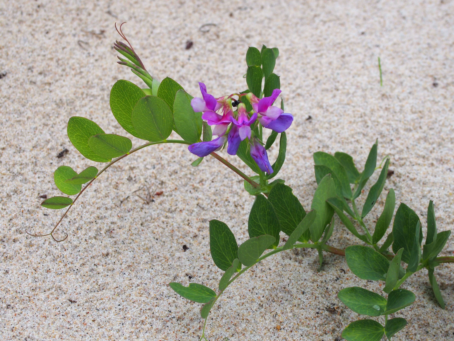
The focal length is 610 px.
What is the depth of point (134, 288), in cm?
37.3
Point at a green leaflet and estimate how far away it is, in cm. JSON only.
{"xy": [322, 207], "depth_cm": 33.6}
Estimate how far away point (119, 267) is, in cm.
38.4
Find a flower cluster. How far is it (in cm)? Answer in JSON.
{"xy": [239, 123], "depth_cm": 29.5}
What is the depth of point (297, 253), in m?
0.39
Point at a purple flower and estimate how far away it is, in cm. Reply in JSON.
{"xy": [207, 146], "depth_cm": 30.3}
